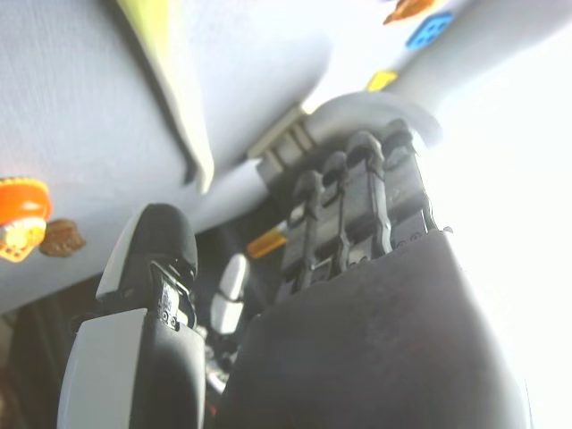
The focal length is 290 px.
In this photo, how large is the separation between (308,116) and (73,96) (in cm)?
22.6

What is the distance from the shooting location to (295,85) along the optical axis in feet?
1.001

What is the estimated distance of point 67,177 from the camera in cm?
24.6

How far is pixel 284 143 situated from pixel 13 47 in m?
0.253

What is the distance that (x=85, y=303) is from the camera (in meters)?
0.599

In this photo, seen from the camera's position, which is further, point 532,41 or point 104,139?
point 532,41

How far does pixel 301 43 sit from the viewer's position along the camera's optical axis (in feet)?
0.795

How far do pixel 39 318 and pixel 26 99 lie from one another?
614mm

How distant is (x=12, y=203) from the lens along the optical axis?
0.207 m

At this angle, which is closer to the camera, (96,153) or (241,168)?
(96,153)

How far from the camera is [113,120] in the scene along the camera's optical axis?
21.2 centimetres

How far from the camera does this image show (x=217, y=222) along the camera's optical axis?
78.5 cm

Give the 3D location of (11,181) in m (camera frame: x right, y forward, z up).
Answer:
(-0.216, 0.209, 0.030)

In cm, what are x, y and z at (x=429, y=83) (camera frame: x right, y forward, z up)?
(17.4, 39.8, 19.2)

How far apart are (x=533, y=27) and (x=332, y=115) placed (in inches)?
9.85

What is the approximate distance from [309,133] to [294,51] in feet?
0.328

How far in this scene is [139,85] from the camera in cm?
19.3

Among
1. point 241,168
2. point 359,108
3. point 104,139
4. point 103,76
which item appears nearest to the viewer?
point 103,76

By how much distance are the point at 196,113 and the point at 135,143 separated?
6.0cm

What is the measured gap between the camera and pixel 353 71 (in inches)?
13.50

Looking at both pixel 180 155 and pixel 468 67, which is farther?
pixel 468 67

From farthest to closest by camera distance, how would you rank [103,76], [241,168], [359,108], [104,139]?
[241,168]
[359,108]
[104,139]
[103,76]

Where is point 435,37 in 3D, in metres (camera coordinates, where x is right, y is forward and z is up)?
(0.169, 0.366, 0.237)
